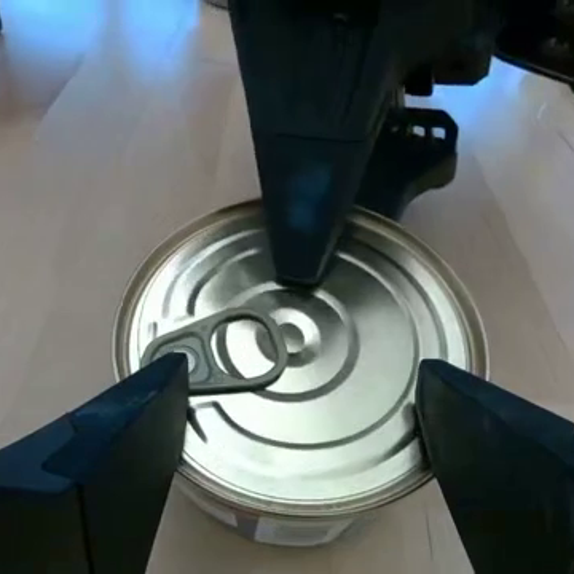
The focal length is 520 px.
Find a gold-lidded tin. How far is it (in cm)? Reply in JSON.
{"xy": [302, 448], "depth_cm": 10.4}
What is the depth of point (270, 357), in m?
0.11
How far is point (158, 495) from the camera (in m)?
0.09
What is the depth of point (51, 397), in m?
0.14
